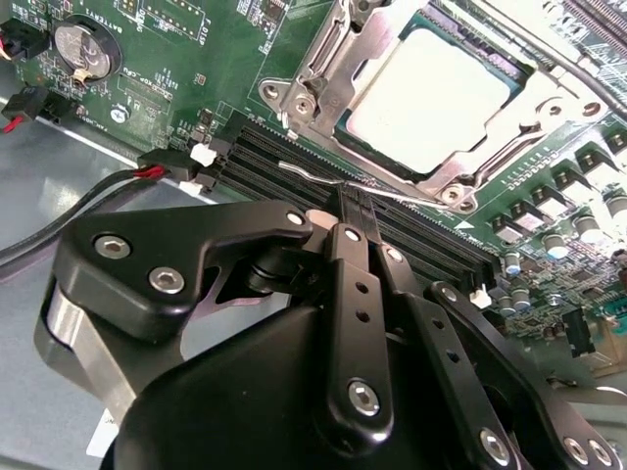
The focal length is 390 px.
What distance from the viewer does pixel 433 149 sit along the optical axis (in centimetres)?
14.1

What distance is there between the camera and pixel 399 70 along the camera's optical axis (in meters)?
0.122

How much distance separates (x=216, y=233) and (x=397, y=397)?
5.3 centimetres

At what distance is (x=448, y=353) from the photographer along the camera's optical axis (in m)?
0.085

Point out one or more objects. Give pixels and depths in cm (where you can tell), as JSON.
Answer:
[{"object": "flat silvery cpu cover", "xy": [315, 69], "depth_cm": 12.8}, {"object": "thin wire locking lever", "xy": [305, 173]}]

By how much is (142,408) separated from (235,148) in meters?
0.121

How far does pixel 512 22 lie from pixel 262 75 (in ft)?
0.268

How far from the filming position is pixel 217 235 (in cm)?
9.1

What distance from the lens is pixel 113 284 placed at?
0.067m

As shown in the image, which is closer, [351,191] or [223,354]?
[223,354]

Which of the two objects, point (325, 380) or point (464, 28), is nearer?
point (325, 380)

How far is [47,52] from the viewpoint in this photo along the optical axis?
0.489 ft

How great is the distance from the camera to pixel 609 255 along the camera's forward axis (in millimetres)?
173

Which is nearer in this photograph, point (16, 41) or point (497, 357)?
point (497, 357)

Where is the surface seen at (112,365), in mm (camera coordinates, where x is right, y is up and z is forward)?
(-34, -22, 65)

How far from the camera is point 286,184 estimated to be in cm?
17.2

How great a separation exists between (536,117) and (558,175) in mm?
34

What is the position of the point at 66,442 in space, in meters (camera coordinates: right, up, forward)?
(-0.073, -0.062, 0.114)
